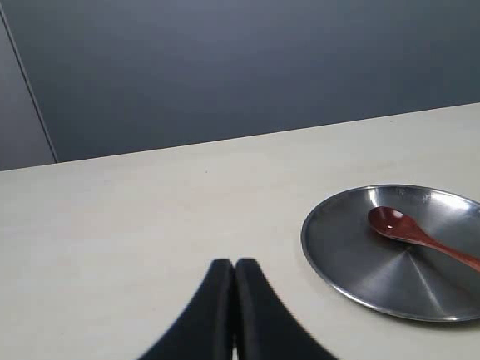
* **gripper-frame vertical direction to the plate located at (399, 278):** down
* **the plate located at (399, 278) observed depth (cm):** 36.5
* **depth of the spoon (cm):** 42.4
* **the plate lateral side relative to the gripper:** right
